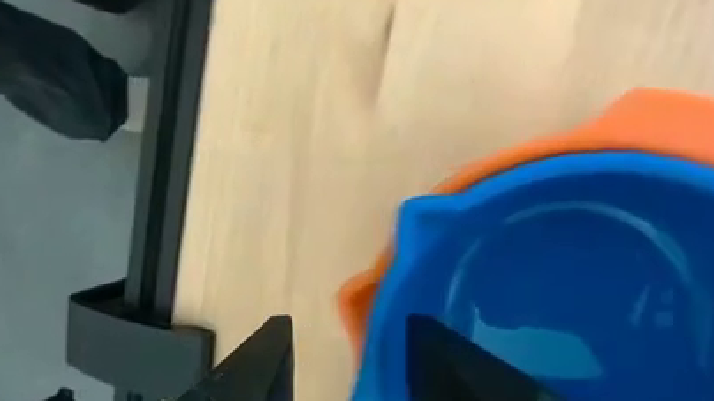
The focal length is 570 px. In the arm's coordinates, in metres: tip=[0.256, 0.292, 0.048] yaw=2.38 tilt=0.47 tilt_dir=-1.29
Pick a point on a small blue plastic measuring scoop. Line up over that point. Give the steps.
Small blue plastic measuring scoop: pixel (656, 278)
Going straight down, the gripper lands at: (419, 280)
Error right in the image ≈ 0.056 m
Error up in the image ≈ 0.008 m
Image right, in the arm's axes = (cos(yaw), sin(yaw)) = (cos(2.38), sin(2.38)) = (-0.724, 0.690)
Image up, in the arm's axes = (-sin(yaw), cos(yaw)) = (-0.690, -0.724)
Move = error right × image right + error up × image up = 0.056 × (-0.724, 0.690) + 0.008 × (-0.690, -0.724) = (-0.046, 0.033) m
New position = tip + move = (0.256, 0.292) + (-0.046, 0.033) = (0.210, 0.325) m
Length of the move = √((-0.046)² + 0.033²) = 0.057 m
Lined up already (within 0.02 m)? 0.057 ≥ 0.02, so no
